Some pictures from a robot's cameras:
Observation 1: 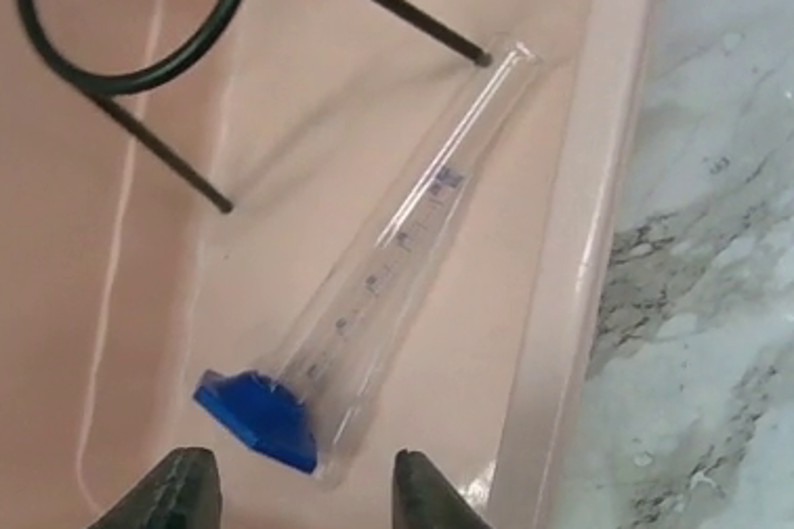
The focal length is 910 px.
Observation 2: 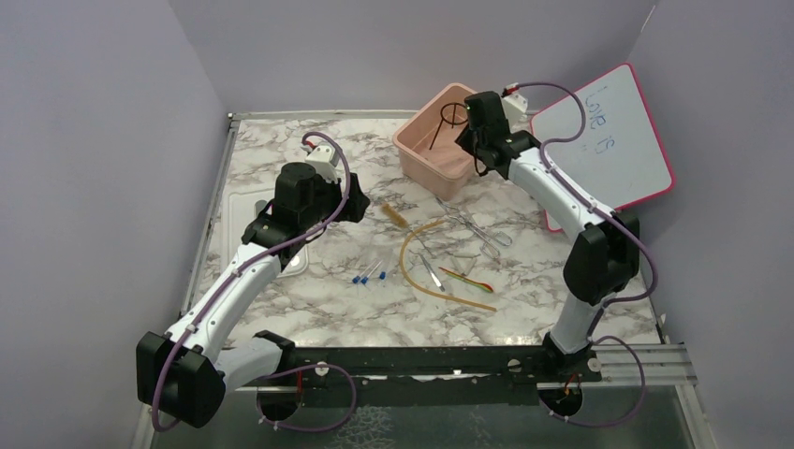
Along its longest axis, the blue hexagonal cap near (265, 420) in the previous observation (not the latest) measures 5.1 centimetres.
